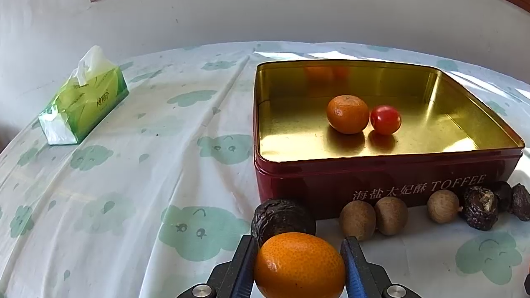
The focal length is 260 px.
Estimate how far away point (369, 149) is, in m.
0.231
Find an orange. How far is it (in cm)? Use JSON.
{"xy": [300, 272], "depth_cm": 9.5}
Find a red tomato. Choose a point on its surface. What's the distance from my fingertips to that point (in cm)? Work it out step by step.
Where the fingertips would meet: pixel (298, 242), depth ≈ 13.1 cm
Red tomato: pixel (385, 119), depth ≈ 23.2 cm
Forward = object depth − fingertip depth = 23.2 − 13.1 = 10.1 cm
Right of the fingertips ≈ 8.4 cm
Down from the fingertips ≈ -8.8 cm
Distance = √(forward² + right² + down²) = √(10.1² + 8.4² + (-8.8)²) = 15.8 cm
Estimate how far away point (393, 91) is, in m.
0.307
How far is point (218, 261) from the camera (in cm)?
14.8
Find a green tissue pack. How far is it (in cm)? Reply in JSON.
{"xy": [96, 87], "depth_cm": 26.4}
